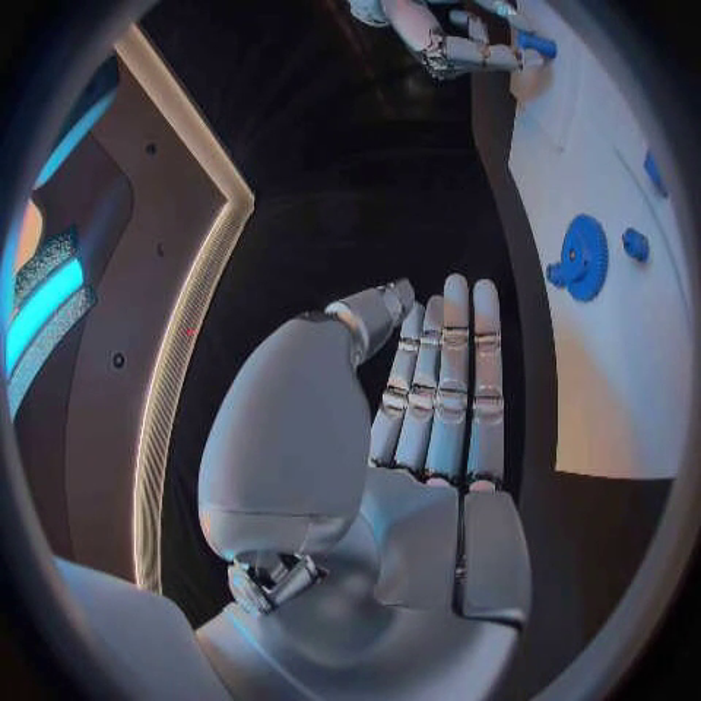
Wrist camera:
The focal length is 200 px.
the depth at the point at [183, 415]? ~109.5 cm.
Tell me how far it is between the point at [225, 257] and the point at [238, 326]. ~56.9 cm.
need distance the point at [240, 202] to the point at [183, 415] ~128.4 cm.
If you stretched a string from the point at [348, 149] straight to the point at [307, 205], how long would it be? ~30.6 cm.
If I'm looking through this camera, how far away is the point at [238, 326]? ~93.9 cm.
